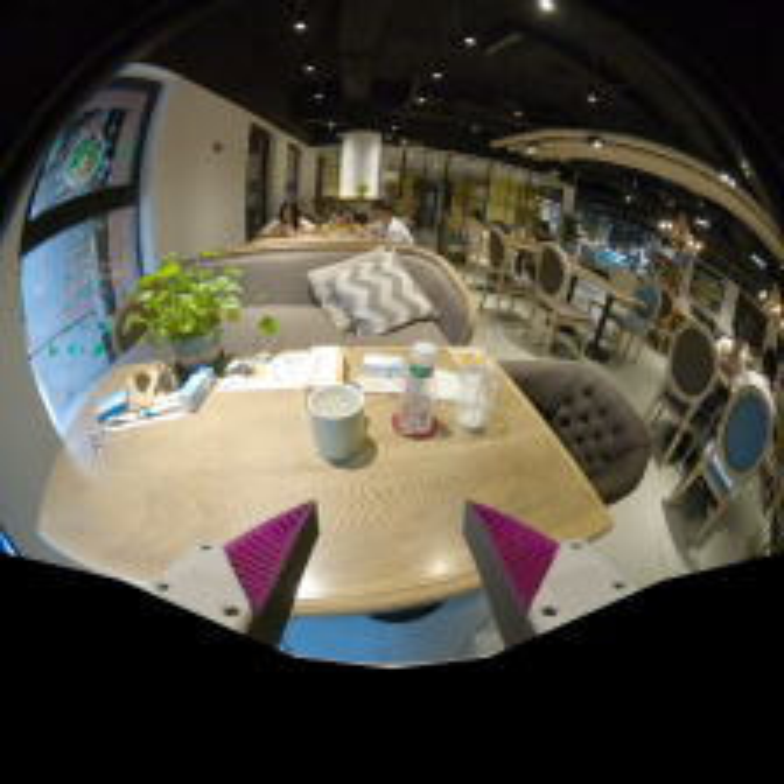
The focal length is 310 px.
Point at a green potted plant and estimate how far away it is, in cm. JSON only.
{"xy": [187, 309], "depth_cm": 52.6}
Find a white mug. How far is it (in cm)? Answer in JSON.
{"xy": [348, 421], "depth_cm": 43.7}
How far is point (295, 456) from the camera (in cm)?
48.2
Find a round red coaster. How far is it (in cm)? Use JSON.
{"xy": [435, 425], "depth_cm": 57.6}
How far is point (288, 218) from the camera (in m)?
2.657
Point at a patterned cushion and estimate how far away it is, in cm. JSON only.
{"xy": [379, 299], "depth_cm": 134.9}
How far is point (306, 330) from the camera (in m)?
1.323
